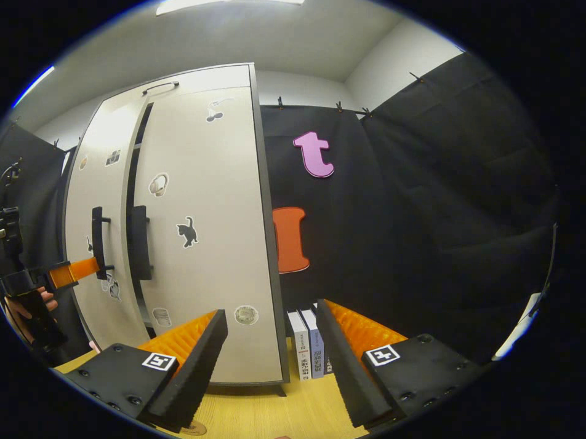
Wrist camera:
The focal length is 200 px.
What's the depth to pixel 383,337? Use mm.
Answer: 84mm
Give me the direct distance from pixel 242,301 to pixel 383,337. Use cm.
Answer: 26.7cm
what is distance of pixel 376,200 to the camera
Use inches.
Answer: 34.5in
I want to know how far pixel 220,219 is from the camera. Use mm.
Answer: 306mm
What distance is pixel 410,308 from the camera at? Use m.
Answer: 0.790m
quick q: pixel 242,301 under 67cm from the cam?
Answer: yes
